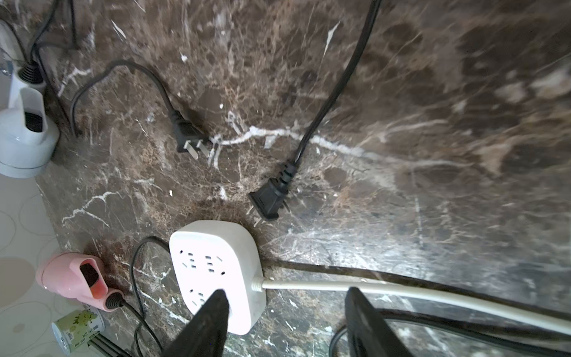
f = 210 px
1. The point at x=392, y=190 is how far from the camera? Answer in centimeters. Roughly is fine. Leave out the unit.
14
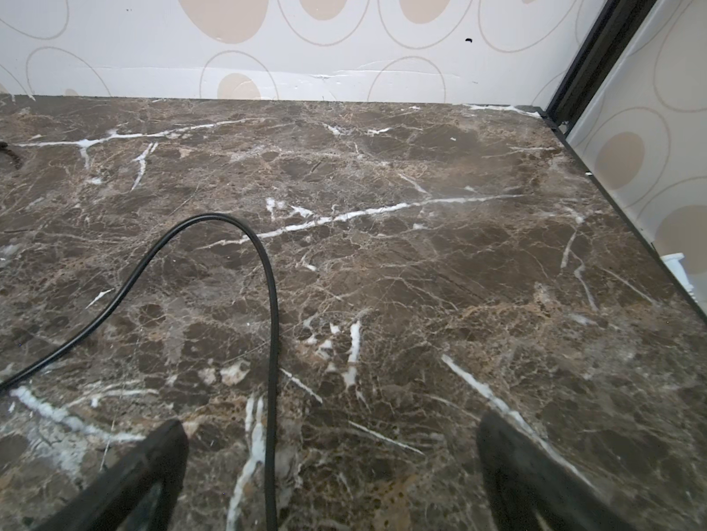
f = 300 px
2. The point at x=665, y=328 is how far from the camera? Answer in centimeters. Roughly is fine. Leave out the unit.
21
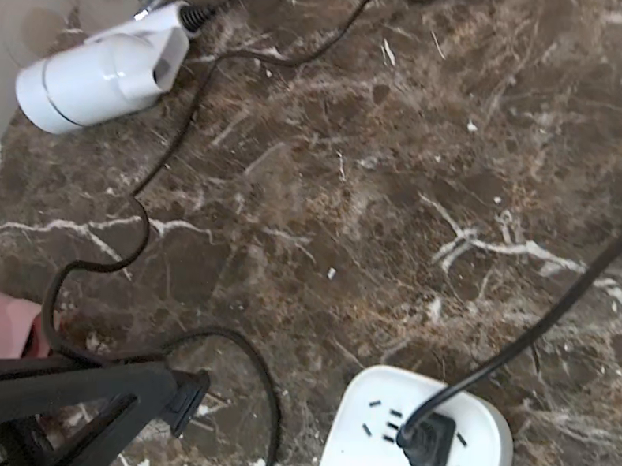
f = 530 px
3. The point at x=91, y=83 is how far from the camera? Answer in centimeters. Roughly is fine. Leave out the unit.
52
